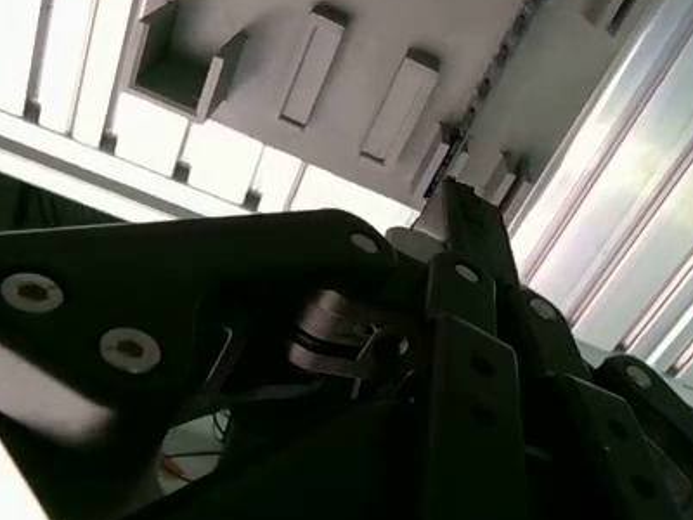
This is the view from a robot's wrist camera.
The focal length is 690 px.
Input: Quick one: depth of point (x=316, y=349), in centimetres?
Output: 11.3cm
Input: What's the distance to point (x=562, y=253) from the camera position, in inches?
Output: 14.9in
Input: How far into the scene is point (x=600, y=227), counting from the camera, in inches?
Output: 14.5in
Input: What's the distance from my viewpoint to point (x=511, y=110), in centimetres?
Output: 33.3cm
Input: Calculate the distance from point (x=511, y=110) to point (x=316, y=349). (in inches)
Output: 9.9in
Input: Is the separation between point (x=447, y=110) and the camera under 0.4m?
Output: yes
